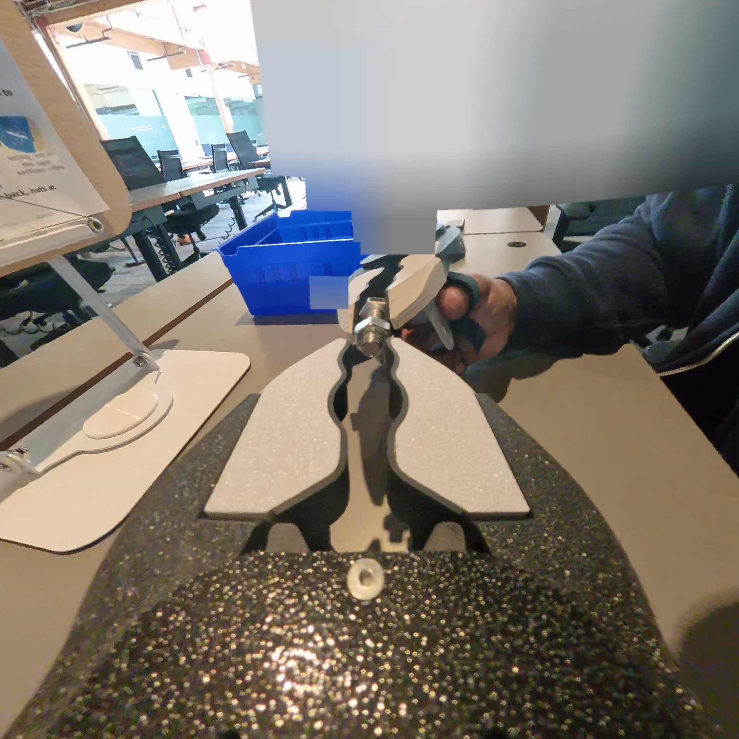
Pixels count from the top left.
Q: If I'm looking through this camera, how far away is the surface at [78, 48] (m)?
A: roughly 4.648 m
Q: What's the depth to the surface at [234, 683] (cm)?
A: roughly 3.9 cm
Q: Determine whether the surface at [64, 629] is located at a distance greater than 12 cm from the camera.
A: yes
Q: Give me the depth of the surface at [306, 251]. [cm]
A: roughly 37.7 cm
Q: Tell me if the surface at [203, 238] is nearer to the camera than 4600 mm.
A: yes
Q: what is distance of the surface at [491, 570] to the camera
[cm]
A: roughly 5.0 cm
